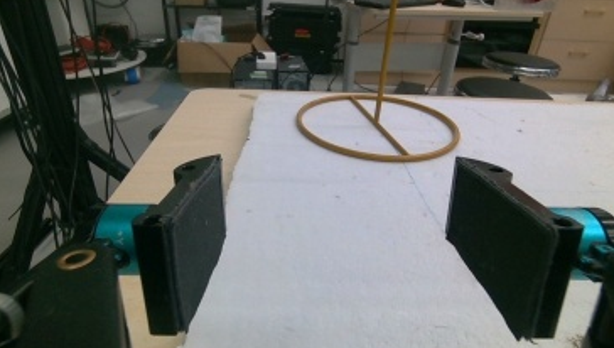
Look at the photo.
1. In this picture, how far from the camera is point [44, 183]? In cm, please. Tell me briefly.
From where the picture was taken, point [44, 183] is about 100.9 centimetres away.
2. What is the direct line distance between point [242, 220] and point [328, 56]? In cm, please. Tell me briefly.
The distance of point [242, 220] from point [328, 56] is about 253.9 centimetres.
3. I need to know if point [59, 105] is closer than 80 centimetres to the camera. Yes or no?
No.
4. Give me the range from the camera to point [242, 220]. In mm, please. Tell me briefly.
Relative to the camera, point [242, 220] sits at a depth of 236 millimetres.
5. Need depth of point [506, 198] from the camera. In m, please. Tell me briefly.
Seen from the camera, point [506, 198] lies at a depth of 0.082 metres.
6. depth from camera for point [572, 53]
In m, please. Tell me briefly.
The distance from the camera to point [572, 53] is 2.655 metres.
